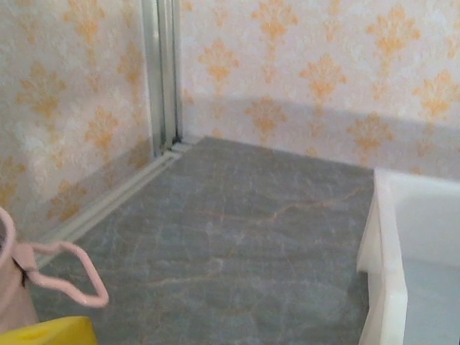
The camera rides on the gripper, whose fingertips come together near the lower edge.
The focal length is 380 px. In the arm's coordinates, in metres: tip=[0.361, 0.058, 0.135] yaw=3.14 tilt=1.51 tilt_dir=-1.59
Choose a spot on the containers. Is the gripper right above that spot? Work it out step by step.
Containers: at (446, 272)
Going straight down, the gripper lands: below the image
Gap right in the image ≈ 0.157 m
Gap up in the image ≈ 0.176 m
Image right, in the arm's axes = (cos(yaw), sin(yaw)) = (cos(3.14), sin(3.14)) = (-1.000, 0.002)
Image up, in the arm's axes = (-sin(yaw), cos(yaw)) = (-0.002, -1.000)
Move = gap right × image right + gap up × image up = 0.157 × (-1.000, 0.002) + 0.176 × (-0.002, -1.000) = (-0.157, -0.176) m
New position = tip + move = (0.361, 0.058) + (-0.157, -0.176) = (0.204, -0.118) m
Length of the move = √((-0.157)² + (-0.176)²) = 0.236 m
Lined up (within 0.02 m)? 0.236 ≥ 0.02, so no
